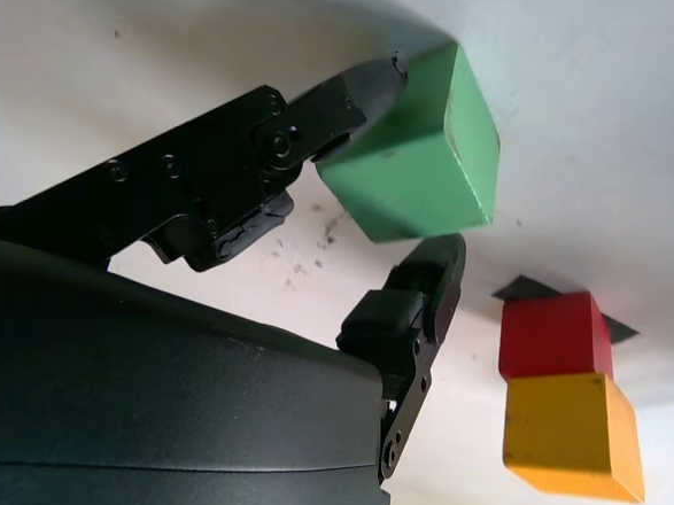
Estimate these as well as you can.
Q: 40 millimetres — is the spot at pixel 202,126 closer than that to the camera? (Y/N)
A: N
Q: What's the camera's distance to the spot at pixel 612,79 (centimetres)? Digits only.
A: 15.6
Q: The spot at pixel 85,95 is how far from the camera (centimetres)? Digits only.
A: 23.2
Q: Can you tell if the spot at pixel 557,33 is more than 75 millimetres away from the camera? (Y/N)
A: Y
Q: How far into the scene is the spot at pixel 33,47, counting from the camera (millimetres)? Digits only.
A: 216
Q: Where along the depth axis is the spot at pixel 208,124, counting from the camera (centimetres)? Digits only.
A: 8.6
